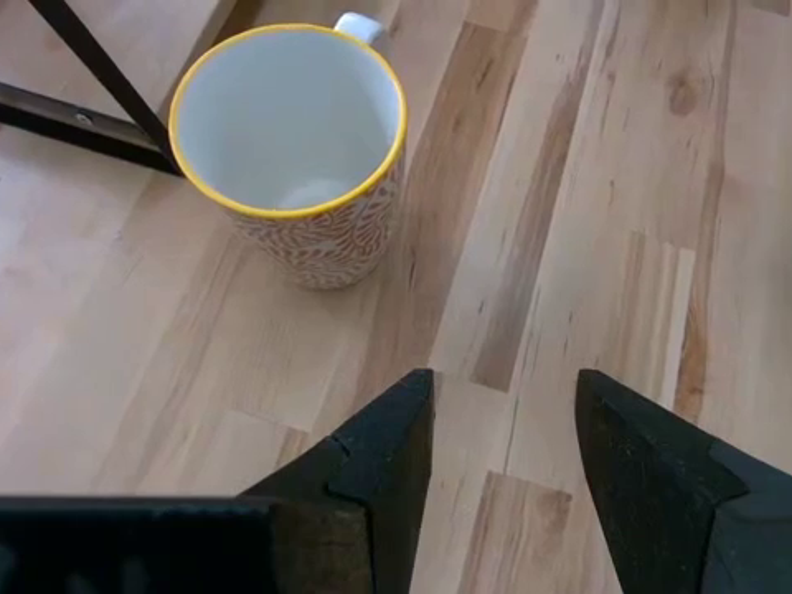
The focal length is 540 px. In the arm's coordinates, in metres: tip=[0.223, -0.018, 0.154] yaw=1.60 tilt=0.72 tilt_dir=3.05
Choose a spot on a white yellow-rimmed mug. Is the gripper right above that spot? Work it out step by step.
White yellow-rimmed mug: at (289, 98)
Going straight down, the gripper lands at: (453, 460)
Gap right in the picture: about -0.079 m
Gap up in the picture: about 0.146 m
Picture right, in the arm's axes = (cos(yaw), sin(yaw)) = (cos(1.60), sin(1.60)) = (-0.029, 1.000)
Picture up, in the arm's axes = (-sin(yaw), cos(yaw)) = (-1.000, -0.029)
Move = gap right * picture right + gap up * picture up = -0.079 * (-0.029, 1.000) + 0.146 * (-1.000, -0.029) = (-0.144, -0.083) m
Target = tip + move = (0.223, -0.018) + (-0.144, -0.083) = (0.079, -0.101) m
Length of the move = sqrt((-0.144)^2 + (-0.083)^2) = 0.166 m
Lined up (within 0.02 m)? 0.166 >= 0.02, so no
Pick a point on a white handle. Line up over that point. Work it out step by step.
White handle: at (363, 25)
Going straight down, the gripper lands at: (453, 460)
Gap right in the picture: about -0.046 m
Gap up in the picture: about 0.168 m
Picture right, in the arm's axes = (cos(yaw), sin(yaw)) = (cos(1.60), sin(1.60)) = (-0.029, 1.000)
Picture up, in the arm's axes = (-sin(yaw), cos(yaw)) = (-1.000, -0.029)
Move = gap right * picture right + gap up * picture up = -0.046 * (-0.029, 1.000) + 0.168 * (-1.000, -0.029) = (-0.167, -0.051) m
Target = tip + move = (0.223, -0.018) + (-0.167, -0.051) = (0.056, -0.069) m
Length of the move = sqrt((-0.167)^2 + (-0.051)^2) = 0.175 m
Lined up already (within 0.02 m)? 0.175 >= 0.02, so no
